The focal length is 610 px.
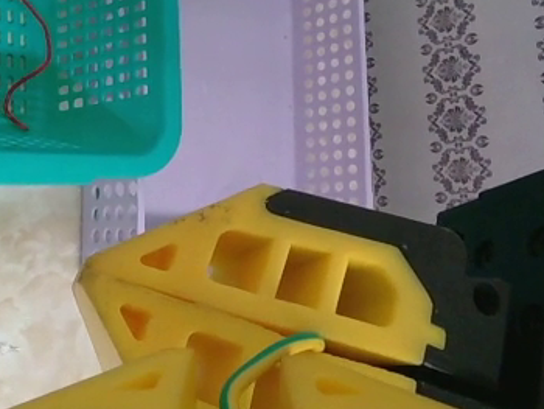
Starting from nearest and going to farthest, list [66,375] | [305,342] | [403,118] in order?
[305,342] < [66,375] < [403,118]

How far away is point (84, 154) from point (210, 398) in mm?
230

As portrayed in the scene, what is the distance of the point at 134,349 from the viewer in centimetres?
10.4

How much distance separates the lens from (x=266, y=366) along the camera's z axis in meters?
0.103

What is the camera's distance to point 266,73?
1.893 feet

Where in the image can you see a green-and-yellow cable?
[229,395]

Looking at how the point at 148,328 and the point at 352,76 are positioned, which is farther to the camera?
the point at 352,76

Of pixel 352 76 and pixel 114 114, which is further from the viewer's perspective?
pixel 352 76

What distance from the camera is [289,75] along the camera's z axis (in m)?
0.604

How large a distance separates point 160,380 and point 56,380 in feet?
1.191

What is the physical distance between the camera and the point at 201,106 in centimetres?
51.4

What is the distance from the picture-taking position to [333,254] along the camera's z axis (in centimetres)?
11.3

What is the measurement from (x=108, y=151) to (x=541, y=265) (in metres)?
0.259

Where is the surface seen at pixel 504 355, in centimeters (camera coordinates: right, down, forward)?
(4.3, 2.8, 11.9)

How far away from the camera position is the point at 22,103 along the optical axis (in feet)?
1.283

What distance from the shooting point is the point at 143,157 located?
1.113 ft

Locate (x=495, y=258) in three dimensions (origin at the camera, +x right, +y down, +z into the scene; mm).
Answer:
(47, 11, 132)

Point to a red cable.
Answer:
(48, 39)
